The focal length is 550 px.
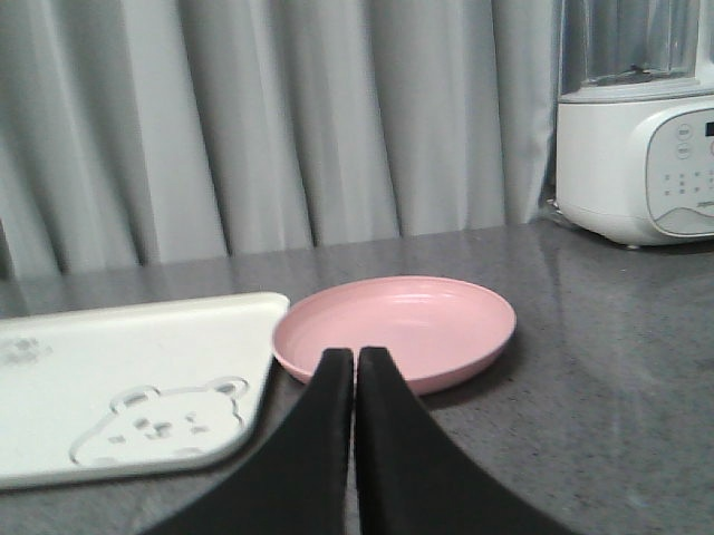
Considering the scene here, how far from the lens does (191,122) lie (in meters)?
0.755

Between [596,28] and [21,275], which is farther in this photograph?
[21,275]

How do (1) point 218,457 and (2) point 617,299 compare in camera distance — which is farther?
(2) point 617,299

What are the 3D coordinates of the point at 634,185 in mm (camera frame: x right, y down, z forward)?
(292, -69, 591)

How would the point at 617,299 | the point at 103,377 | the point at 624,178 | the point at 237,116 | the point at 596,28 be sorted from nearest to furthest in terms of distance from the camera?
the point at 103,377 → the point at 617,299 → the point at 624,178 → the point at 596,28 → the point at 237,116

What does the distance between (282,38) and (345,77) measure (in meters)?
0.097

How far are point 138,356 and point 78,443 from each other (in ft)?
0.411

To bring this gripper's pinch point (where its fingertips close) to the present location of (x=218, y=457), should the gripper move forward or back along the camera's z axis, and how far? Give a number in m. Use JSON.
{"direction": "forward", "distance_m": 0.222}

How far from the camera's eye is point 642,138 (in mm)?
574

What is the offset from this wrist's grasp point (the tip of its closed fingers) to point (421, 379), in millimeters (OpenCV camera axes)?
(41, 55, 244)

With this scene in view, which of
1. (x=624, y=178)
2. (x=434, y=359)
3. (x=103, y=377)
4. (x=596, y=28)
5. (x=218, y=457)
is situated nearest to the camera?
(x=218, y=457)

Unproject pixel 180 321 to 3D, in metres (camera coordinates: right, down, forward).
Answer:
(-0.180, 0.072, 0.561)

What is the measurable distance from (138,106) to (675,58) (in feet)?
2.189

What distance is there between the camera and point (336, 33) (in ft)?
2.436

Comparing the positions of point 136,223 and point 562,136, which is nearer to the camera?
point 562,136

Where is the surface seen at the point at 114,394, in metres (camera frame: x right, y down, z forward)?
(-0.191, 0.113, 0.437)

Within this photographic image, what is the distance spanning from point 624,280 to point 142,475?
46.5 cm

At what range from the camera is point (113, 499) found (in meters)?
0.325

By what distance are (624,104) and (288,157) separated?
0.422m

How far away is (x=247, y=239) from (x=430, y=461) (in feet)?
2.531

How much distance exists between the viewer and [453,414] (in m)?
0.367

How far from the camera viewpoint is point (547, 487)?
295mm

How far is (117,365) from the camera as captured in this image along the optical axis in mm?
486

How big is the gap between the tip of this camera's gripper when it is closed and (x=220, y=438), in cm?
27.4

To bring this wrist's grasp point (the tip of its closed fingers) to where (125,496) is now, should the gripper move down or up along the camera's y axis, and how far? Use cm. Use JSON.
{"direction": "down", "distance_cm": 11.5}

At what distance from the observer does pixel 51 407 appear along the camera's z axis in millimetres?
430

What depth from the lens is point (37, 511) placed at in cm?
32.4
